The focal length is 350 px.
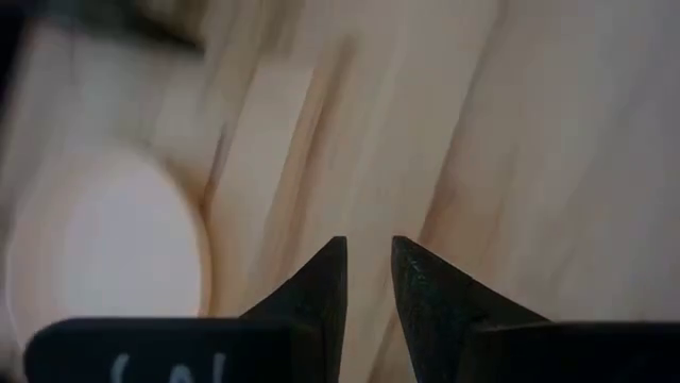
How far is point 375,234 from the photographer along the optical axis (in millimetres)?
192

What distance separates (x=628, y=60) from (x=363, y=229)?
0.505 feet

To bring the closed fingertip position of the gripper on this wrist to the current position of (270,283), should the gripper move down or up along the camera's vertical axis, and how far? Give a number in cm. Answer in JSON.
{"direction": "down", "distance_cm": 3.5}

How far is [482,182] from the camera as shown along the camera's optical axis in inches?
7.02

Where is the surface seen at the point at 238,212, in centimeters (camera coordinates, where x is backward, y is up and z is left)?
(-21.9, -1.1, 6.6)

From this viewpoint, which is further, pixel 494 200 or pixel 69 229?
pixel 69 229

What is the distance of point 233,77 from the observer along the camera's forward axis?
0.748 feet

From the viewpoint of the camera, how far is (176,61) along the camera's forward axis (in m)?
0.242

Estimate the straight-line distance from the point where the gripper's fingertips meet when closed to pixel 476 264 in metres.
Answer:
0.090

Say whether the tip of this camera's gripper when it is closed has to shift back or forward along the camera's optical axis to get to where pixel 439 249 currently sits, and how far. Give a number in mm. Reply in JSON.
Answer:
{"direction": "forward", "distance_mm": 72}

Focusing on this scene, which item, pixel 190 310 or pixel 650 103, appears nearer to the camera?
pixel 650 103

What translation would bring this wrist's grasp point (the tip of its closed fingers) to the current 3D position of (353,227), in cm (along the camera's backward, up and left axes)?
(-8.7, 0.1, 0.4)

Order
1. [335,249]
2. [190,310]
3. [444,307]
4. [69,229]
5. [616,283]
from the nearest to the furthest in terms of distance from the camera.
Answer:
[444,307], [335,249], [616,283], [190,310], [69,229]

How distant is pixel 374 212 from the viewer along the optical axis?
19.4 cm

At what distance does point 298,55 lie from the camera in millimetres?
215

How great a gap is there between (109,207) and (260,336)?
0.270 m

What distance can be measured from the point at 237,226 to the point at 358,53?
129mm

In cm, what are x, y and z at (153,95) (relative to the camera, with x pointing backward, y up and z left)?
(-24.6, 7.2, 13.6)

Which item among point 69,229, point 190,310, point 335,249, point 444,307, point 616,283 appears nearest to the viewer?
point 444,307

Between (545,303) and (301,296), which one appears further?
(545,303)

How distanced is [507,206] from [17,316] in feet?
1.193

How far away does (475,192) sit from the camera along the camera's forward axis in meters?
0.179

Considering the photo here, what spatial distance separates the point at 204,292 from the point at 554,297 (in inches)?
7.83

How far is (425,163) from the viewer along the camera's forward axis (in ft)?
0.615

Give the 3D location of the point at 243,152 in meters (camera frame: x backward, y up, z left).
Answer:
(-0.221, 0.027, 0.064)

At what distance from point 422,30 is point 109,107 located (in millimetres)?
231

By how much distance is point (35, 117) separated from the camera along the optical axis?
0.281 metres
